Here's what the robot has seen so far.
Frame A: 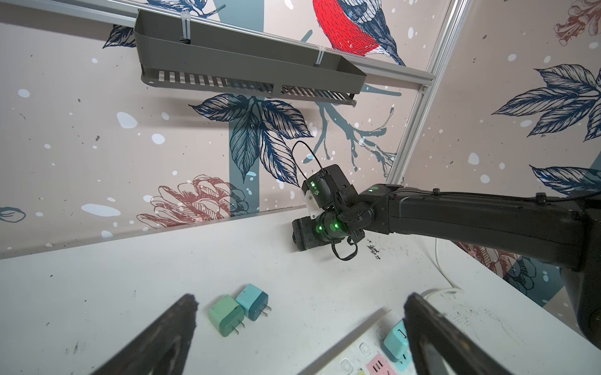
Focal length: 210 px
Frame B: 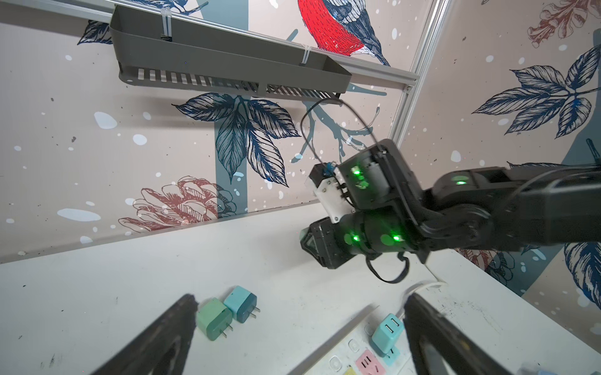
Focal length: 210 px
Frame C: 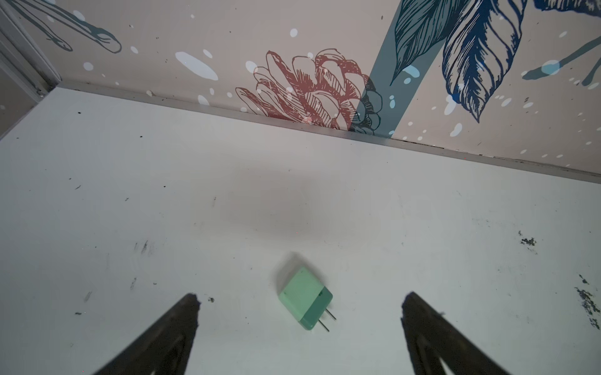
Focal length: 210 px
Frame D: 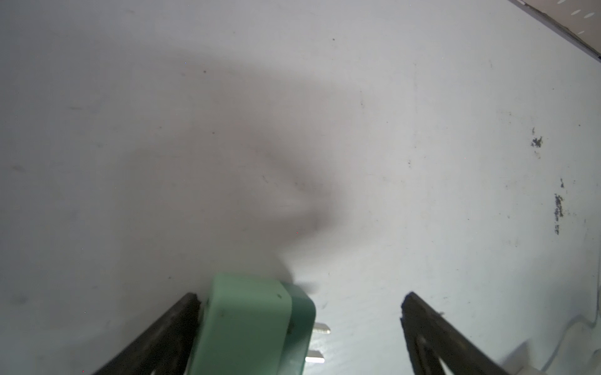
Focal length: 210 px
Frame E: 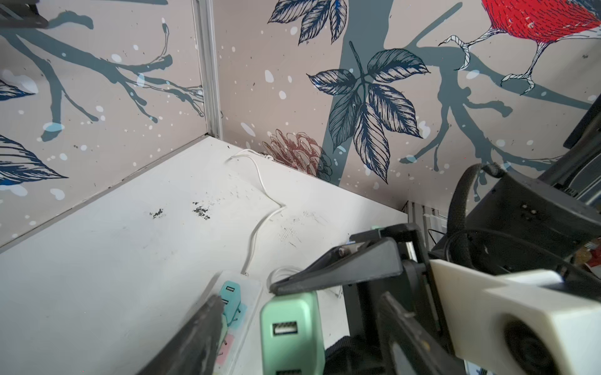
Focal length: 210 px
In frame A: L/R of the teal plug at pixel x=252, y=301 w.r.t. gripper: left
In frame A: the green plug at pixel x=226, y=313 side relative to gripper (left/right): left
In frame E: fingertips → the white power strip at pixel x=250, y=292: 301mm
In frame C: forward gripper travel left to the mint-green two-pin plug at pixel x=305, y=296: 85mm
